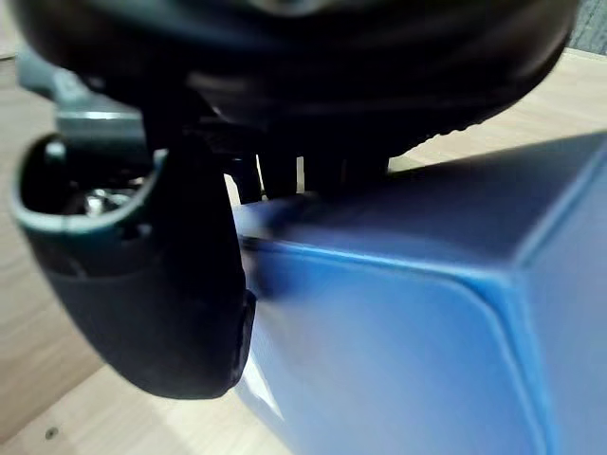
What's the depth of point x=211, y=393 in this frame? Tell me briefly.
Point x=211, y=393 appears at a camera distance of 7.9 cm.
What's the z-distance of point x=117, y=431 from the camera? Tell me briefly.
Along the camera's viewing axis, point x=117, y=431 is 32.8 cm out.
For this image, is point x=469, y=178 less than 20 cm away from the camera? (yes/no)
Yes.
